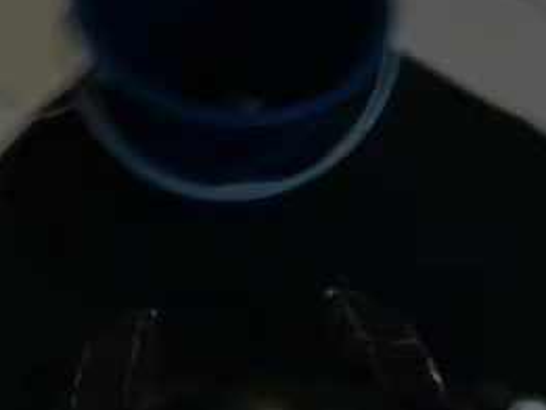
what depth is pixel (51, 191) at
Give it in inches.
34.9 inches
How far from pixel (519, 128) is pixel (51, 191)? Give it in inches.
20.8 inches
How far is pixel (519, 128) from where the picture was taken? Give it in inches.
39.3 inches
